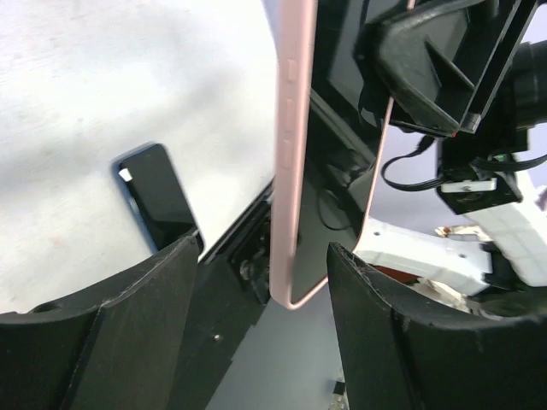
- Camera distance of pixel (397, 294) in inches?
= 3.5
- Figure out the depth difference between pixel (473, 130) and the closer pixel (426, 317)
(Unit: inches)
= 4.3
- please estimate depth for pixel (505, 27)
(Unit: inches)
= 6.5
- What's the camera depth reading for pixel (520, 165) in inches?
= 11.7
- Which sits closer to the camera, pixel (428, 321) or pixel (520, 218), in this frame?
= pixel (428, 321)
